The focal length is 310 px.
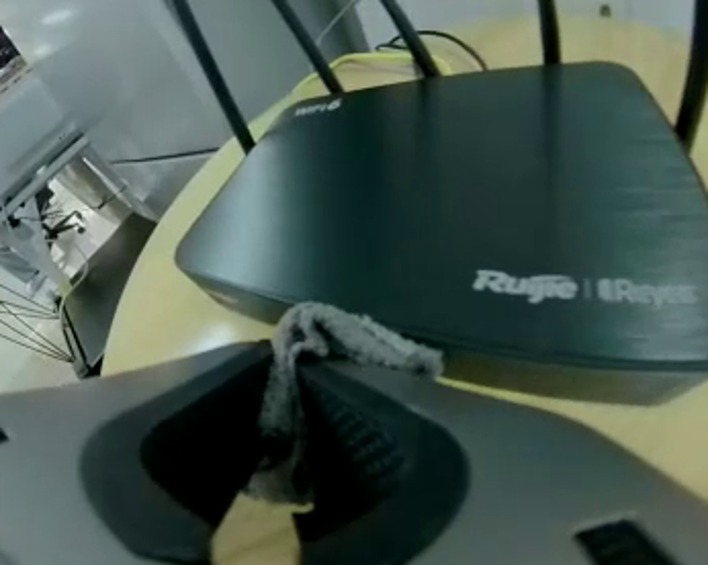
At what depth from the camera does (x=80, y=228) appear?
2227 mm

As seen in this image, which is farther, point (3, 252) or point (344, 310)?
point (3, 252)

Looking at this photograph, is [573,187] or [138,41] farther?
[138,41]

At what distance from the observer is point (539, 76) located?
15.0 centimetres

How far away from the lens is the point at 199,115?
347 millimetres

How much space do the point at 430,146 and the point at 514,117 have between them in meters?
0.047

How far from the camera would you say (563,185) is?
114 millimetres

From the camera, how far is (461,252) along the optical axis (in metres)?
0.115

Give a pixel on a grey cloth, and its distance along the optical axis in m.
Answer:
(320, 353), 0.112 m

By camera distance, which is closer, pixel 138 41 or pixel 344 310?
pixel 344 310

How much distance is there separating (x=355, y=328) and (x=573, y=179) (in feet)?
0.344

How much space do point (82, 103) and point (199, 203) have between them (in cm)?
49.2

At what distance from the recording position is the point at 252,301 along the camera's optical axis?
147 millimetres

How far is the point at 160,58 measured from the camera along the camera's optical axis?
26.8cm

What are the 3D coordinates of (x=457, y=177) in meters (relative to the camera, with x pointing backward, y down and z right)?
(-0.133, -0.045, 0.048)

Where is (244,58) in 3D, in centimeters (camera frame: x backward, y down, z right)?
(-37.0, -34.1, -16.1)

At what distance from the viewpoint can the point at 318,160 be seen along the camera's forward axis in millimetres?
172

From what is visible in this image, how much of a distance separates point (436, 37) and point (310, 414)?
410 millimetres
